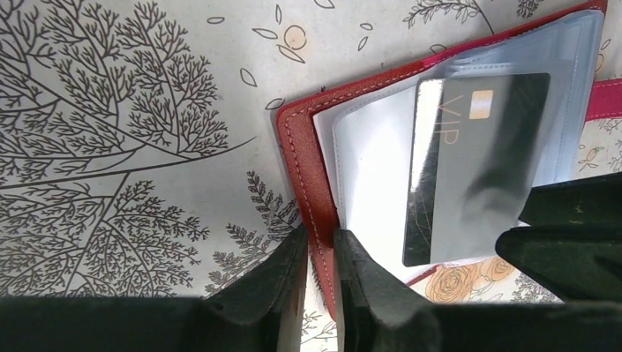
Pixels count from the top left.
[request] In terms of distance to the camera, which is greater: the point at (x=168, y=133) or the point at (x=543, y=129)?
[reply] point at (x=543, y=129)
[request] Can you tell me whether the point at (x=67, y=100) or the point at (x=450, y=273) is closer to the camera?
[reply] point at (x=67, y=100)
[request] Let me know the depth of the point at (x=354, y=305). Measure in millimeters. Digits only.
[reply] 72
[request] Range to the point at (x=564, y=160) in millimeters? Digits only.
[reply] 187
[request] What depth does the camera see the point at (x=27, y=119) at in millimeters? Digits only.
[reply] 100
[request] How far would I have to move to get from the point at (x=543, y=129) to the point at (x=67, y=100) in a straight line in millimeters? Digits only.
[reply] 177
